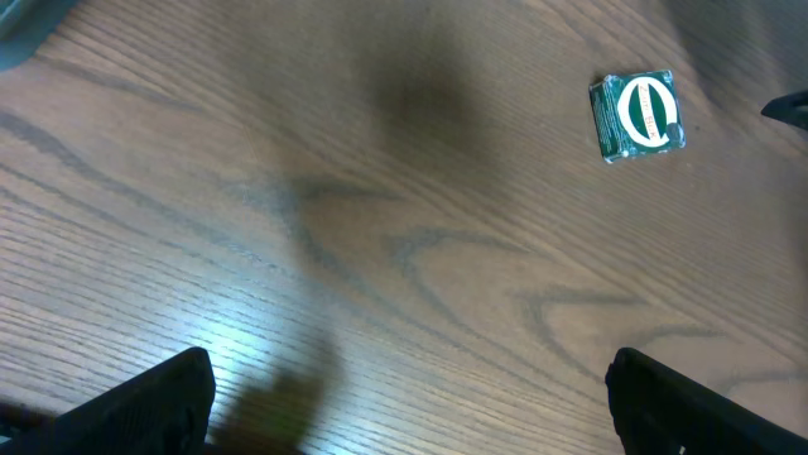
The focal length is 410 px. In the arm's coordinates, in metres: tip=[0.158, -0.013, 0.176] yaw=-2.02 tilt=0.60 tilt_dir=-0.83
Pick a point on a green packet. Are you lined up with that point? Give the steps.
Green packet: pixel (635, 101)
Spot straight below the gripper: (335, 303)
Offset right in the image ~ 0.223 m
Offset up in the image ~ 0.154 m
Image right, in the arm's axes = (cos(yaw), sin(yaw)) = (cos(-2.02), sin(-2.02)) = (-0.434, -0.901)
Image up, in the arm's axes = (-sin(yaw), cos(yaw)) = (0.901, -0.434)
Move = offset right * image right + offset up * image up = 0.223 * (-0.434, -0.901) + 0.154 * (0.901, -0.434) = (0.042, -0.268) m
New position = tip + move = (0.158, -0.013) + (0.042, -0.268) = (0.200, -0.281) m
Length of the move = sqrt(0.042**2 + (-0.268)**2) = 0.271 m
Lined up (within 0.02 m)? 0.271 >= 0.02, so no
